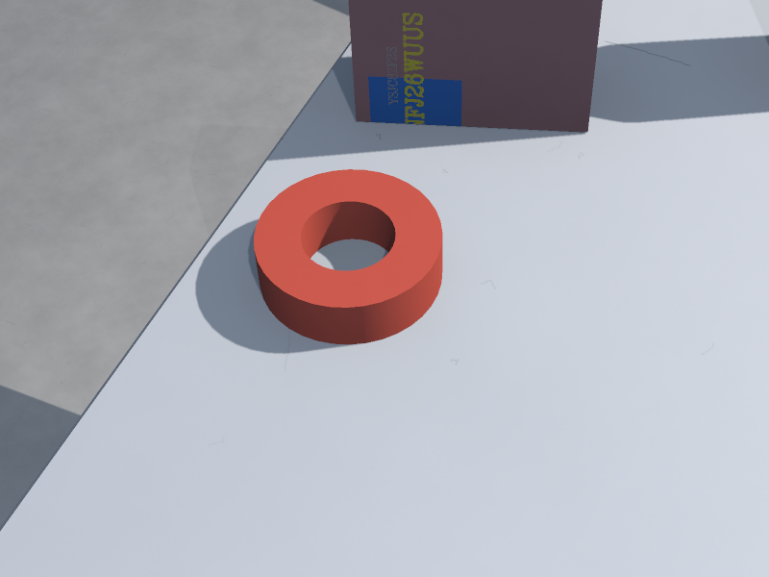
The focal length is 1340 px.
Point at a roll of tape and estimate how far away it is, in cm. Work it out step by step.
Location: (353, 293)
Opposite edges: (255, 256), (441, 256)
Size in the image = 441 - 255 = 186 px
Real size ≈ 6.2 cm
Distance from the camera = focal length · real size / size in the image = 1340 · 6.2 / 186 = 44.7 cm
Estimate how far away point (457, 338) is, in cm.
44.2
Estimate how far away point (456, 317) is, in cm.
44.8
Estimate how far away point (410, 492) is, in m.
0.40
